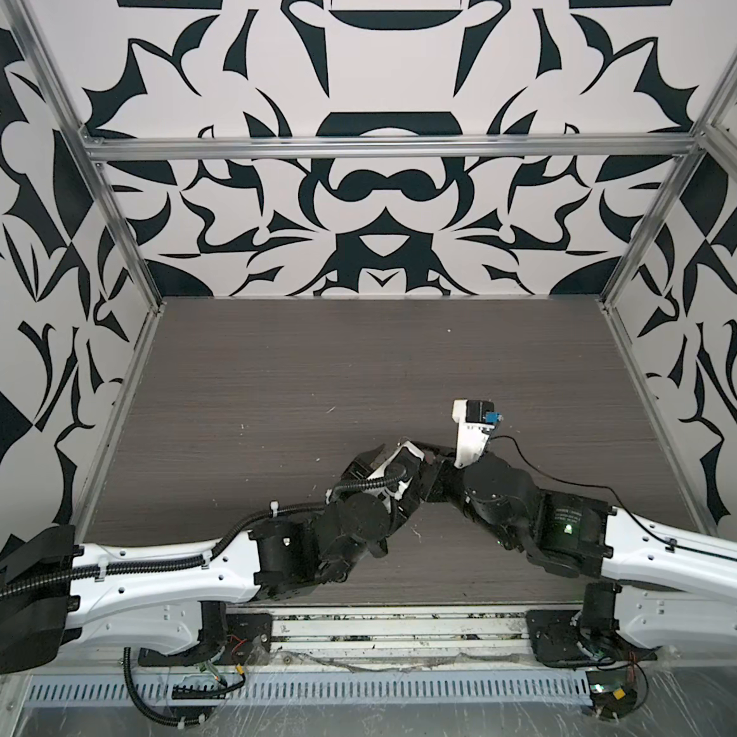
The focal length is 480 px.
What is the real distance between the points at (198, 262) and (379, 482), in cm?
91.3
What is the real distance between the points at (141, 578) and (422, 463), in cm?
38.3
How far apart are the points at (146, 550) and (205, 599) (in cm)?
22.3
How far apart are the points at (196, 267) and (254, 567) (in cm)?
87.3
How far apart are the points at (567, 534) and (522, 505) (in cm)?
6.1
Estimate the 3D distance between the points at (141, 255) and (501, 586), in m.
1.056
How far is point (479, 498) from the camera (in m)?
0.515
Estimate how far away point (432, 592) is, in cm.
80.3
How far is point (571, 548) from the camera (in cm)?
50.9
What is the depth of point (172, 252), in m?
1.172
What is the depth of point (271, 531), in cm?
55.1
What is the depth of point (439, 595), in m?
0.797
